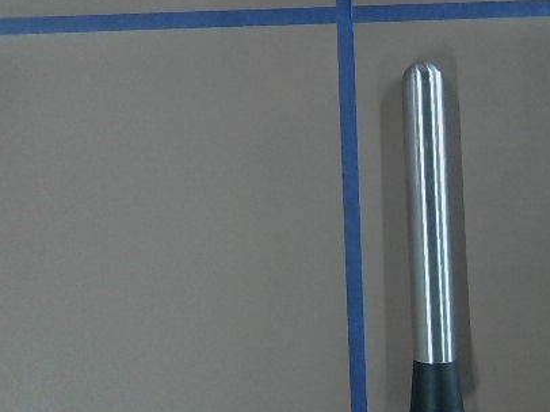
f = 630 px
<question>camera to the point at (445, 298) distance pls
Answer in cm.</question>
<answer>It's 36.0 cm away.</answer>
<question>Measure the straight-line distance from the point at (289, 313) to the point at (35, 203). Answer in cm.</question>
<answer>My estimate is 16.5 cm.</answer>
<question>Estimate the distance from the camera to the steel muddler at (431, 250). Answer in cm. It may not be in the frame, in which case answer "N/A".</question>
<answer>36.1 cm, roughly.</answer>
